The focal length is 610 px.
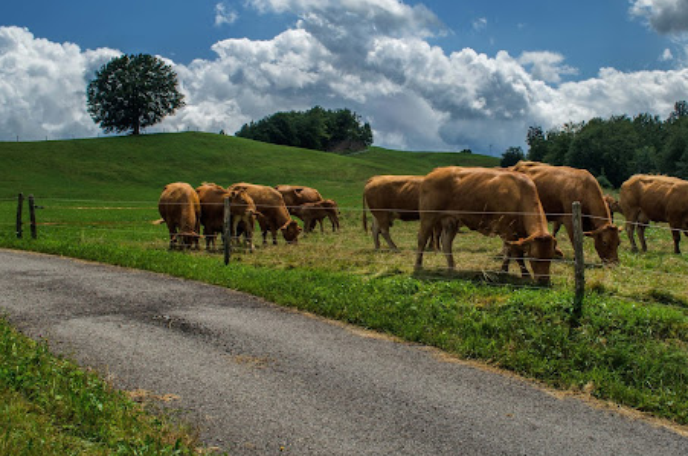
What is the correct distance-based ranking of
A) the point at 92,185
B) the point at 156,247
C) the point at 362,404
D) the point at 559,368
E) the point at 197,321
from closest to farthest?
the point at 362,404, the point at 559,368, the point at 197,321, the point at 156,247, the point at 92,185

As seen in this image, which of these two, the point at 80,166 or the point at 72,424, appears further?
the point at 80,166

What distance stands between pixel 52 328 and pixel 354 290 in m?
4.67

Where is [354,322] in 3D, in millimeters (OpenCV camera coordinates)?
(172, 1455, 9515)

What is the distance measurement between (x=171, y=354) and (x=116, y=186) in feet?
209

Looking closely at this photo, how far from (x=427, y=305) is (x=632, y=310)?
292 centimetres

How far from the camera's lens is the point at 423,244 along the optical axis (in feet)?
44.3

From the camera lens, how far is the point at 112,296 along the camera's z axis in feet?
36.1

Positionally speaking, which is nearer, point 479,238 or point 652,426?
point 652,426

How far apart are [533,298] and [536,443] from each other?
150 inches

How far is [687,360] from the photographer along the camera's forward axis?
717cm

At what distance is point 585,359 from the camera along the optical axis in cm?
751

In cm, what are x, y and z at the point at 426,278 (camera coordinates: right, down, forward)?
(159, 96, 1174)

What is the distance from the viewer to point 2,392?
5.69 meters

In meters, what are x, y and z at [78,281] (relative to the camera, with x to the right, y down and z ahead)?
(-5.23, 1.05, 12.44)

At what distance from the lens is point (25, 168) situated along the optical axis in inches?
2826

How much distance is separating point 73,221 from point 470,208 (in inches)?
980

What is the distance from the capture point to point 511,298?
9.27m

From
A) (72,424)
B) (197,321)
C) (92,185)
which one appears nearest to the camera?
(72,424)

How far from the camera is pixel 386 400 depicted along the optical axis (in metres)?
6.43

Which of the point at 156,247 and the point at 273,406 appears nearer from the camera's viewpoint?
the point at 273,406

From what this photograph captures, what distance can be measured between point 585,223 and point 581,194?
107 cm

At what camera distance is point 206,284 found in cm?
1246
